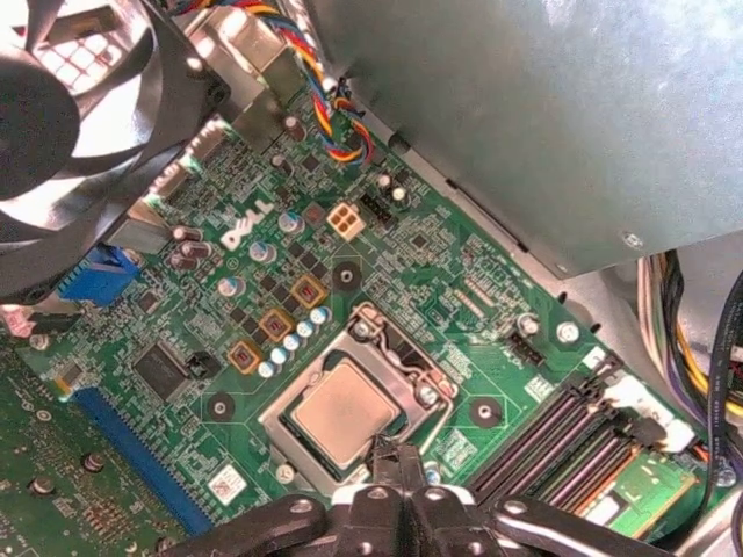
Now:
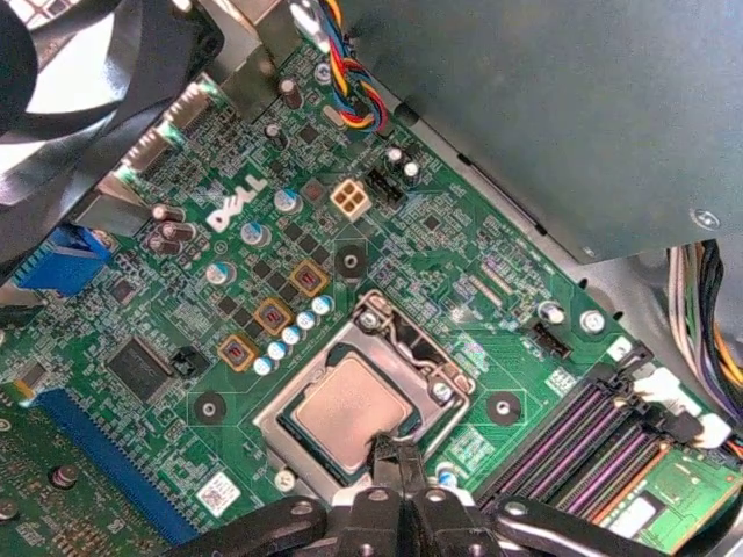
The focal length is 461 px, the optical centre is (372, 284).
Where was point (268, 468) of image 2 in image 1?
[271, 462]
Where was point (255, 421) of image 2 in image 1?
[260, 419]
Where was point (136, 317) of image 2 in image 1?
[159, 325]
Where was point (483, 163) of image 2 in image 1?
[469, 186]
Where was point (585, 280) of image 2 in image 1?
[565, 293]
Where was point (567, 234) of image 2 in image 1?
[546, 252]
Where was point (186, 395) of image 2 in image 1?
[200, 394]
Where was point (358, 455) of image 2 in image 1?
[350, 452]
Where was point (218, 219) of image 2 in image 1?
[231, 239]
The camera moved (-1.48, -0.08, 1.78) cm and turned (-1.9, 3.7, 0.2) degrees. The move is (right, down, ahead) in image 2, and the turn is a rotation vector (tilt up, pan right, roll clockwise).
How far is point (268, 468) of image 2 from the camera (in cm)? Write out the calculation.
Same point in image 1: (271, 462)
Lens distortion: small
Corrected for the turn = (271, 462) rotated by (1.9, -3.7, -0.2) degrees = (241, 448)
Disparity in x = 241 - 268 = -27 px
Pixels from centre = 241 - 372 = -131 px
Depth = (focal length · move right - pixels from centre · move ahead) / disparity = (461 · (-1.48) - (-131) · 1.78) / (-27) = (-682.28 - (-233.18)) / (-27) = -449.1 / (-27) = 16.6 cm
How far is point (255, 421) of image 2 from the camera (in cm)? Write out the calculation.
Same point in image 1: (260, 419)
Lens distortion: small
Corrected for the turn = (260, 419) rotated by (1.9, -3.7, -0.2) degrees = (230, 405)
Disparity in x = 230 - 255 = -25 px
Pixels from centre = 230 - 372 = -142 px
Depth = (focal length · move right - pixels from centre · move ahead) / disparity = (461 · (-1.48) - (-142) · 1.78) / (-25) = (-682.28 - (-252.76)) / (-25) = -429.52 / (-25) = 17.2 cm
